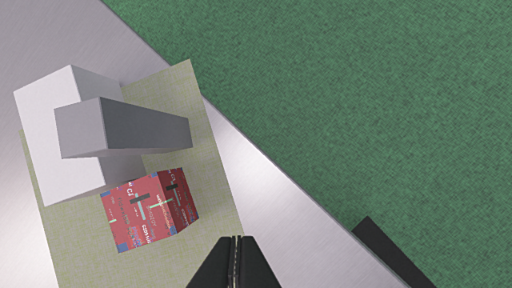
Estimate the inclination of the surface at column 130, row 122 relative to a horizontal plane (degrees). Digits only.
90

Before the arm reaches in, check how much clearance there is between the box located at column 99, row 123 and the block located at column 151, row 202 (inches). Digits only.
1.0

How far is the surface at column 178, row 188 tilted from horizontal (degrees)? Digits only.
90

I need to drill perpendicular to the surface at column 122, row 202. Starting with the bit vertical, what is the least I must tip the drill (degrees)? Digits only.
0

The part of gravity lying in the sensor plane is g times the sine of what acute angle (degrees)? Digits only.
11

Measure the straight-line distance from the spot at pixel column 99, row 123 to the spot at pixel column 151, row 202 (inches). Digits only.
5.1

